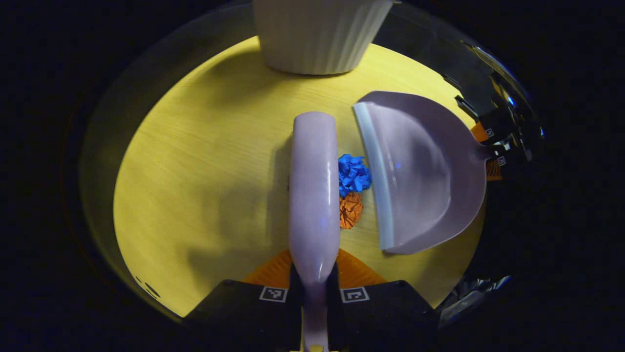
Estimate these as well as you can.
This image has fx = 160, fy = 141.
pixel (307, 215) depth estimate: 107 mm
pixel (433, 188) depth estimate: 171 mm
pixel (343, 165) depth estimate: 151 mm
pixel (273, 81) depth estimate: 195 mm
